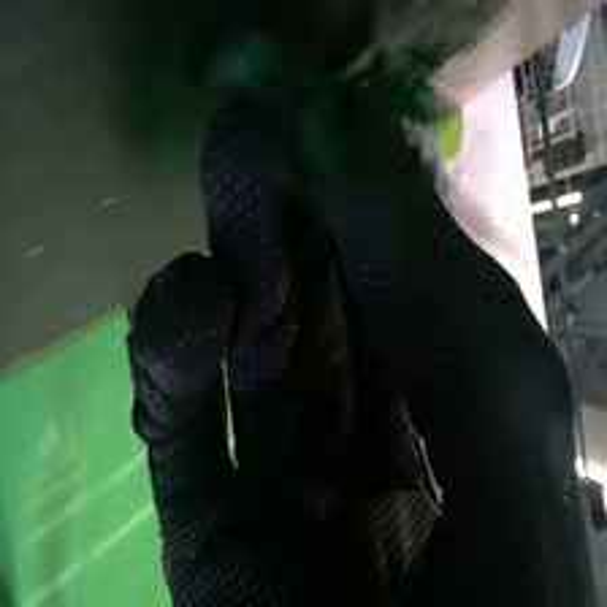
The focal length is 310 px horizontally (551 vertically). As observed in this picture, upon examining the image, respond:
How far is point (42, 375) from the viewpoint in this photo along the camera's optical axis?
107.0 cm

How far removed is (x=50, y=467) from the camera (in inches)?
42.14

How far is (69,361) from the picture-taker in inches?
43.44

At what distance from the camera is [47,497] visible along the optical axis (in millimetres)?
1063

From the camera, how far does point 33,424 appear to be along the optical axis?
1.056 metres

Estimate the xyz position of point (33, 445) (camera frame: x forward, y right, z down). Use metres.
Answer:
(1.054, -0.946, 0.282)

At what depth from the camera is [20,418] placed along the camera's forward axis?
104.1cm

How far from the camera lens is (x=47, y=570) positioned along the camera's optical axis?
1.057m

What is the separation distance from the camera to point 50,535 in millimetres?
1063

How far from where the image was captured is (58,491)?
107.7cm
